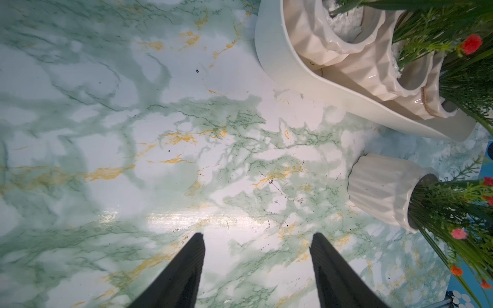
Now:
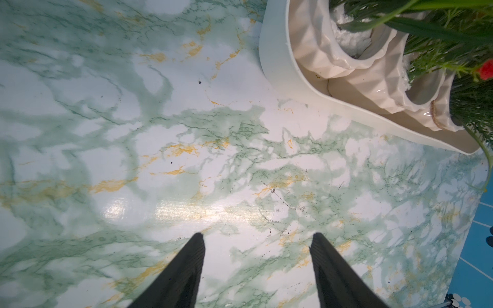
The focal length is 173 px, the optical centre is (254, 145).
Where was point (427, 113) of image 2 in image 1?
[418, 101]
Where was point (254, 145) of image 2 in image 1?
[251, 135]
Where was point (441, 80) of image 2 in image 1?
[429, 67]
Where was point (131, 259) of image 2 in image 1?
[127, 251]
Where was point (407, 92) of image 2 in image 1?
[397, 79]
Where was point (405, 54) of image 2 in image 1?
[394, 42]
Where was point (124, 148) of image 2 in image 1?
[121, 135]
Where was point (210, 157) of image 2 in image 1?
[208, 146]
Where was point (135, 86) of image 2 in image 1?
[133, 73]
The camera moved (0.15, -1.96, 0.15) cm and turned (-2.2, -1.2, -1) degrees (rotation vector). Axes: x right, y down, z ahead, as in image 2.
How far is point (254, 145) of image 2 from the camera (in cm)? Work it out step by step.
Same point in image 1: (251, 135)
Lens distortion: small
With the camera's turn undone = (251, 135) rotated by (2.2, 1.2, 1) degrees = (255, 128)
Shift in y = 128 - 145 = -17 px
Pixels from centre = 128 - 145 = -17 px
Depth = (focal length * move down - pixels from centre * move ahead) / shift = (173 * (-1.96) - (-17) * 0.15) / (-17) = (-339.08 - (-2.55)) / (-17) = -336.53 / (-17) = 19.8 cm
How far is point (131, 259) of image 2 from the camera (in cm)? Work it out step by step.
Same point in image 1: (127, 251)
Lens distortion: small, but non-square pixels can throw off triangulation
Estimated depth ≈ 17.7 cm
